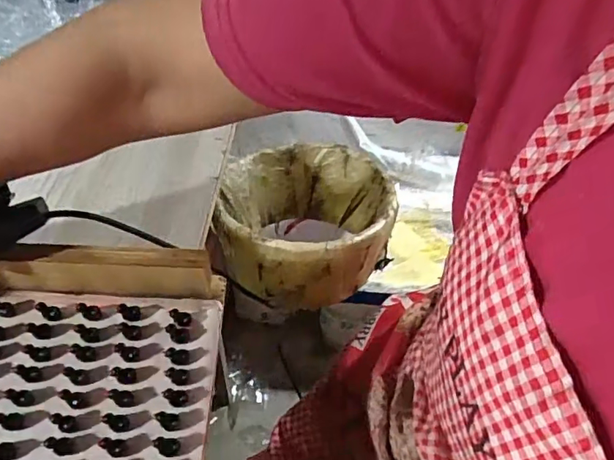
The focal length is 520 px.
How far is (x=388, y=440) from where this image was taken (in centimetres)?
40.5

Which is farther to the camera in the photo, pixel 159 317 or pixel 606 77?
pixel 159 317

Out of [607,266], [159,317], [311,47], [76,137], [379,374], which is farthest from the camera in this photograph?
[379,374]

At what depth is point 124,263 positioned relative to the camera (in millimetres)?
370

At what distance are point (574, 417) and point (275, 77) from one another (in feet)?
0.629

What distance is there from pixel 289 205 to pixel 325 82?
1.201 feet

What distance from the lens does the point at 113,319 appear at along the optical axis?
38.3 cm

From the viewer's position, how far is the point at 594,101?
8.03 inches

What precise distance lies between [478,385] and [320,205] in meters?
0.401

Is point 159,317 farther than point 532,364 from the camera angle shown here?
Yes

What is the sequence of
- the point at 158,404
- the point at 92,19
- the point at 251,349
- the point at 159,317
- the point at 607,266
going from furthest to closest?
the point at 251,349
the point at 159,317
the point at 158,404
the point at 92,19
the point at 607,266

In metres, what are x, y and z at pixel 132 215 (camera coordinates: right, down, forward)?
(-0.160, -0.012, 0.474)

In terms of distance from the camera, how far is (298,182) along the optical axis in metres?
0.602

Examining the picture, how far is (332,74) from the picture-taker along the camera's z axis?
0.248 m

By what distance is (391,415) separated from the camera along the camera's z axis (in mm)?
408

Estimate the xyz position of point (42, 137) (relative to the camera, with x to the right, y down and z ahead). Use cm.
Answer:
(-14.8, -5.1, 29.4)

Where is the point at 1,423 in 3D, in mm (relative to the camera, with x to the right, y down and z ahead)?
(-198, 126, 322)

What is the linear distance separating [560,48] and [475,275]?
0.105m

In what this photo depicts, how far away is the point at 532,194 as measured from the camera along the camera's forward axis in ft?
0.757

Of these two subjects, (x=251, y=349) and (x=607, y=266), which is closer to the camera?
(x=607, y=266)

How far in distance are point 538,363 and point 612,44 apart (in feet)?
0.400

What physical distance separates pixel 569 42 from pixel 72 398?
340mm

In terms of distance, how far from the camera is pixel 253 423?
1.037m
